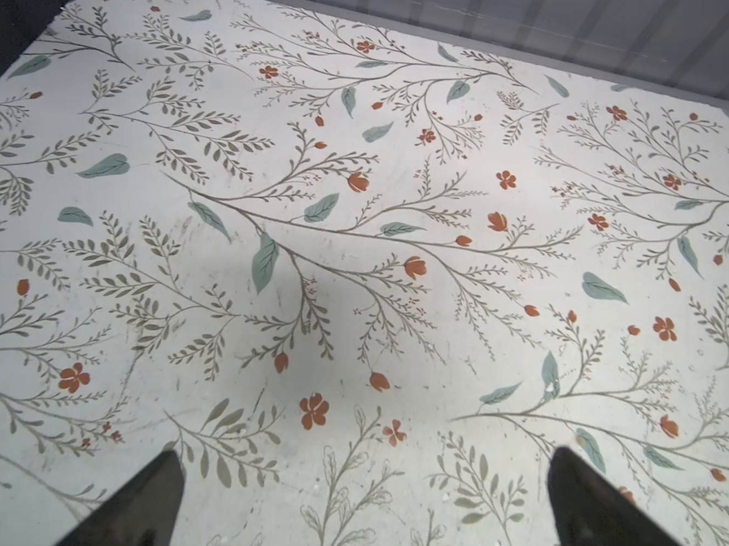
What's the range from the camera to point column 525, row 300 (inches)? 9.7 in
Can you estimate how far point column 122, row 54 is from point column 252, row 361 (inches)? 10.5 in
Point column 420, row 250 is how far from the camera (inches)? 9.9 in
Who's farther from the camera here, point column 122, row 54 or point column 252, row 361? Point column 122, row 54
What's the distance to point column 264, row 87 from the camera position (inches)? 11.7 in
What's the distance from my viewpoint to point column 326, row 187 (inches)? 10.4 in
